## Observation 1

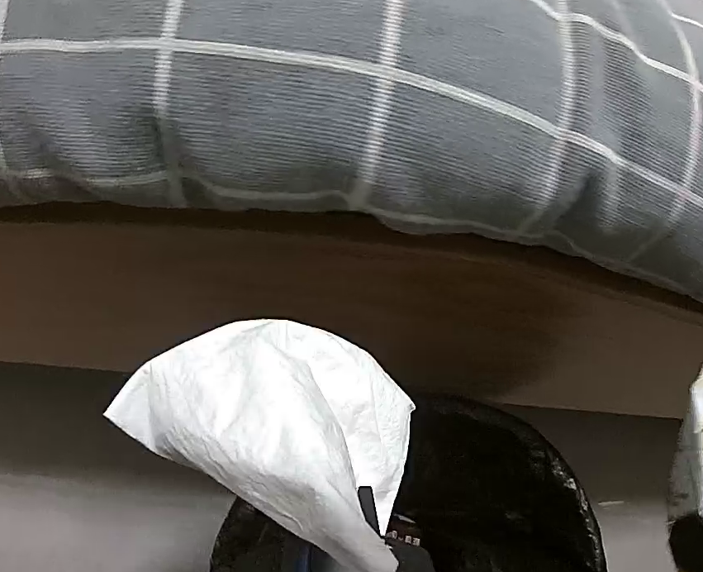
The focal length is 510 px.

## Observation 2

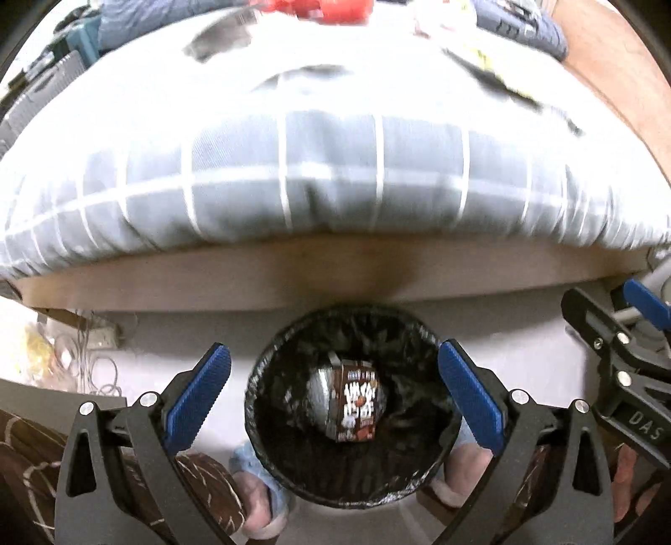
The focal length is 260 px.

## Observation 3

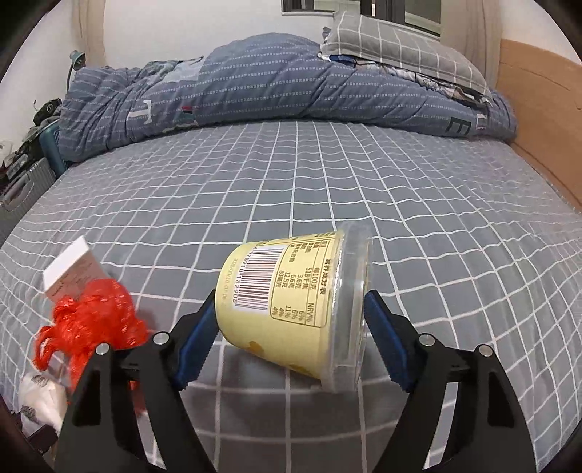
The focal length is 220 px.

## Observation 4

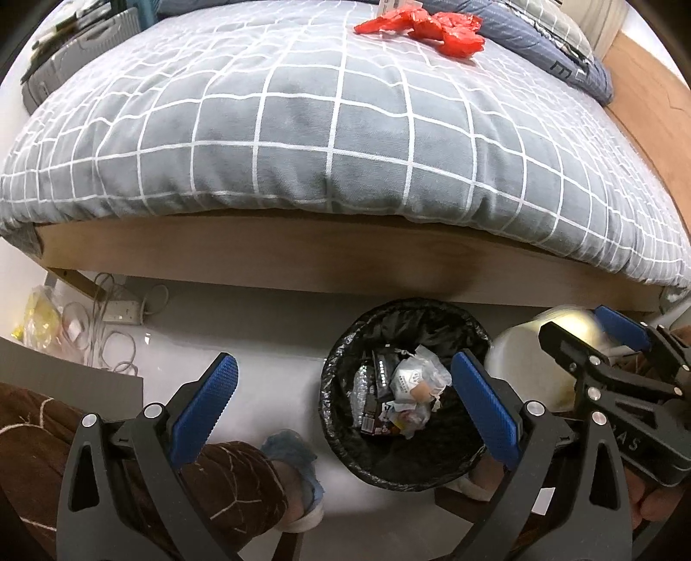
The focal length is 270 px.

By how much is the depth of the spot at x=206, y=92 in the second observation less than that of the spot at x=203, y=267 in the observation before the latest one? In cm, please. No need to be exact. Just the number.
11
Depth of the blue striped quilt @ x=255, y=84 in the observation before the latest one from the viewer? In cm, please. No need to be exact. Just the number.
51
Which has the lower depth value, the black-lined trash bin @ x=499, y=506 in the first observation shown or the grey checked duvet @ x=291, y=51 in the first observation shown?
grey checked duvet
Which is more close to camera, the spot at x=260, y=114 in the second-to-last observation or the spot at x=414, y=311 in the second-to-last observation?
spot at x=414, y=311 in the second-to-last observation
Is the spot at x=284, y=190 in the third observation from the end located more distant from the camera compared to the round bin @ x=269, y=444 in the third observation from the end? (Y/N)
N
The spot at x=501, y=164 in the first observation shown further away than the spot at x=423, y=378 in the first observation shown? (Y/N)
N
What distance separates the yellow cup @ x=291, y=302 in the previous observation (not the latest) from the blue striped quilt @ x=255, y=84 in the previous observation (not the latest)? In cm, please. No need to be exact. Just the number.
63
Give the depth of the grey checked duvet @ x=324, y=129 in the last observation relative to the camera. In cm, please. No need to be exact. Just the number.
14
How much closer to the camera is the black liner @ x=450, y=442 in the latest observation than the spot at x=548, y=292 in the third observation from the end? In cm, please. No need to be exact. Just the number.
27
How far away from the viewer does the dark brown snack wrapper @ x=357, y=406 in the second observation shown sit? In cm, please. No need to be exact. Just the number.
44
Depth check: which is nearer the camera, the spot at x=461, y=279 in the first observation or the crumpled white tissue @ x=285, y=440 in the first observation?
crumpled white tissue @ x=285, y=440 in the first observation
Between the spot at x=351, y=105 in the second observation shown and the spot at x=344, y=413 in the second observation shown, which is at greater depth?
spot at x=344, y=413 in the second observation shown
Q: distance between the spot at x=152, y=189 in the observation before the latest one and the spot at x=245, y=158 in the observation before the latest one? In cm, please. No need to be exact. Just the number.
19
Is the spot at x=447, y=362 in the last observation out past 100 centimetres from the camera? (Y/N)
N
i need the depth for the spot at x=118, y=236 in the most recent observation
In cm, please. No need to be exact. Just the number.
24
